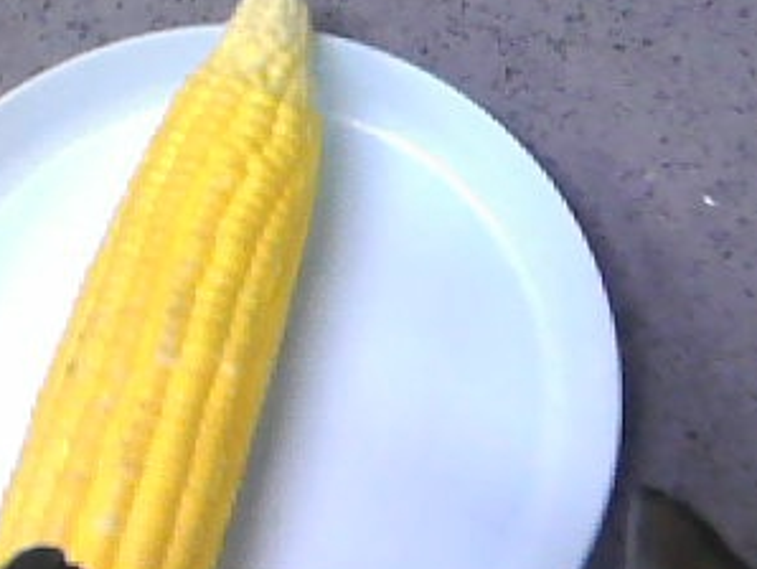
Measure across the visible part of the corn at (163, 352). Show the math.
True size ≈ 4.4 cm
Edges: (69, 321), (264, 387)
Size in the image = √((264 − 69)² + (387 − 321)²) = 206 px
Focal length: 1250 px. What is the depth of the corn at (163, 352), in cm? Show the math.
Distance from the camera = focal length × true size ÷ size in the image = 1250 × 4.4 ÷ 206 = 26.7 cm
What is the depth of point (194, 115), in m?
0.276
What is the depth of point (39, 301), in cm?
31.3
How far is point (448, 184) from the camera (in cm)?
31.3
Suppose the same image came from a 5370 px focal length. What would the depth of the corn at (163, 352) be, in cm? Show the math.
Distance from the camera = focal length × true size ÷ size in the image = 5370 × 4.4 ÷ 206 = 114.7 cm
